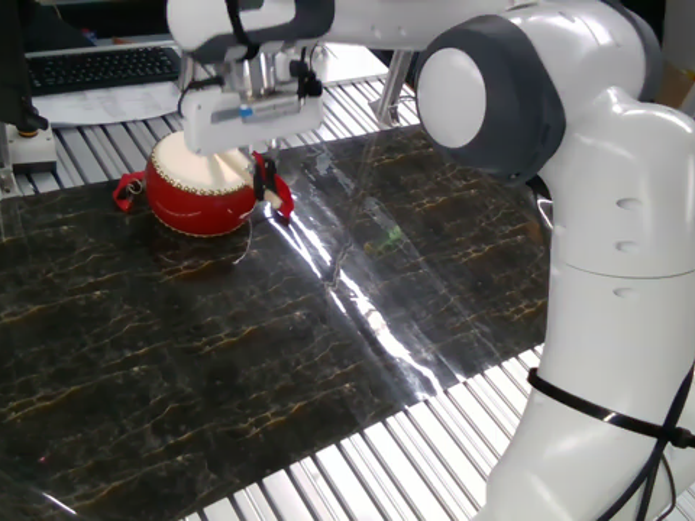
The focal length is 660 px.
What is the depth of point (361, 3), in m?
0.570
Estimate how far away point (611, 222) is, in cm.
44.3
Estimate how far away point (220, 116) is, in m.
0.866
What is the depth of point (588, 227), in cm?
45.5
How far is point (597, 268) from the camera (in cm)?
45.8
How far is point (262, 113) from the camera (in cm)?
89.7
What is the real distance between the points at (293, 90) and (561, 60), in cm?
51.5
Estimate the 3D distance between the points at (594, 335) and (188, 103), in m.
0.597
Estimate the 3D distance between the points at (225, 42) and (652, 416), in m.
0.531
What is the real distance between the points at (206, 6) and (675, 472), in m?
0.614
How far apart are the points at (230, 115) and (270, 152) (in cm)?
9.1
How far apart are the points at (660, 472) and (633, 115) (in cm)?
27.9
